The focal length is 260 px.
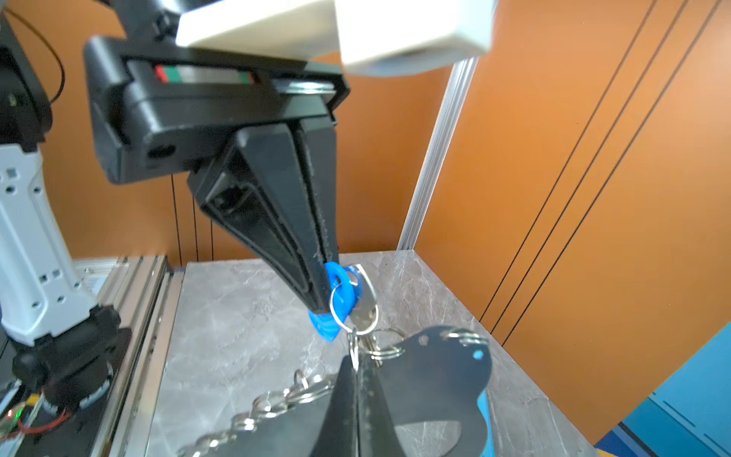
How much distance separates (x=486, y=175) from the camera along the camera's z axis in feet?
2.214

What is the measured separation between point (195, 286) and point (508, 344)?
74.7 cm

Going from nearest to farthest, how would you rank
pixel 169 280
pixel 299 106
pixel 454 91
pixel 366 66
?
pixel 366 66 < pixel 299 106 < pixel 169 280 < pixel 454 91

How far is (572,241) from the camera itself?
1.653 feet

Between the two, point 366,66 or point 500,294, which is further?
point 500,294

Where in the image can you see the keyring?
(434,376)

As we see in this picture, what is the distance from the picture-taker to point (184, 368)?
0.433 metres

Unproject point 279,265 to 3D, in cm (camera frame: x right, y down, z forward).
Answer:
(-3.8, 2.0, 12.5)

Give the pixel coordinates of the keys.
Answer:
(366, 305)

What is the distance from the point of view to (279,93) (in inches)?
4.21

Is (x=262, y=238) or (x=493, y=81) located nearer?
(x=262, y=238)

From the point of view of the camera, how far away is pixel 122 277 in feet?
1.836

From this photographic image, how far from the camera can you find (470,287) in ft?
2.350

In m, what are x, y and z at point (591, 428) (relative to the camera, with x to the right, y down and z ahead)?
(0.437, 0.361, 0.476)

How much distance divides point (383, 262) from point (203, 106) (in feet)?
2.554

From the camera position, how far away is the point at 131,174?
0.094m

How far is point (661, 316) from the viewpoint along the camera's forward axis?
0.401 m

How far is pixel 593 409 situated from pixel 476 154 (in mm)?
559

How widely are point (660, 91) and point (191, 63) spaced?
2.084 ft
